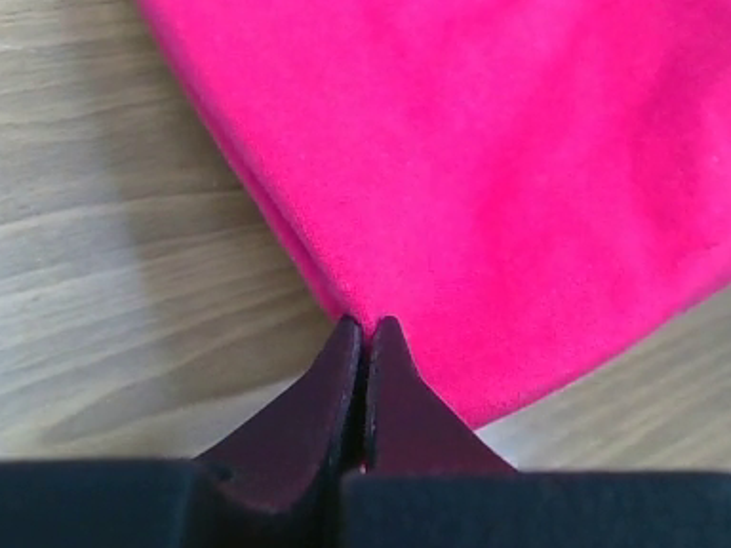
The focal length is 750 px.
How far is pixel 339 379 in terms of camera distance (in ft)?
0.356

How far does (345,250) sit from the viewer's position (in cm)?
19.9

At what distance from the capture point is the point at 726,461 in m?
0.282

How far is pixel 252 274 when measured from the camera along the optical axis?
0.216 meters

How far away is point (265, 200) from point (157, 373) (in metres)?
0.054

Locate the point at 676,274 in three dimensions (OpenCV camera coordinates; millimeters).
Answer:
(94, 0, 220)

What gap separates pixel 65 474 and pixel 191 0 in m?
0.194

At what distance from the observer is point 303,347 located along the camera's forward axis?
21.9 centimetres

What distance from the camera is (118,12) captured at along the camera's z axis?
21.3 cm

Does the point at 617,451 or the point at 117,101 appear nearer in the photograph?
the point at 117,101

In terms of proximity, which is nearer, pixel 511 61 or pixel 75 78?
pixel 75 78

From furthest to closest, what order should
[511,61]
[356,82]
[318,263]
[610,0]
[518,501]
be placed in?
[610,0], [511,61], [356,82], [318,263], [518,501]

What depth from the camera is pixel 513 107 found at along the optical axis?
24.3 cm

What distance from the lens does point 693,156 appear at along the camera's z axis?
0.236 m

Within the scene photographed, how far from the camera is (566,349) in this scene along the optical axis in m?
0.207

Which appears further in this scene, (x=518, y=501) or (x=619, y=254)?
(x=619, y=254)

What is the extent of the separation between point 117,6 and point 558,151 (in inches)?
5.56

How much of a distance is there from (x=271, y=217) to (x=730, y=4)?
0.618 feet

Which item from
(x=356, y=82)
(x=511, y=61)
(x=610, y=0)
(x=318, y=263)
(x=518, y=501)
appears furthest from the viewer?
(x=610, y=0)

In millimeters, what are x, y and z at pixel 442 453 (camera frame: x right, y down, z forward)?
(9, 20, 82)

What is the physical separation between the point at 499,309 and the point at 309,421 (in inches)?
5.06

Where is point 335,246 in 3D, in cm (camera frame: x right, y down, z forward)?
(-0.8, -0.7, 19.8)

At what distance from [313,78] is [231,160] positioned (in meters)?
0.036
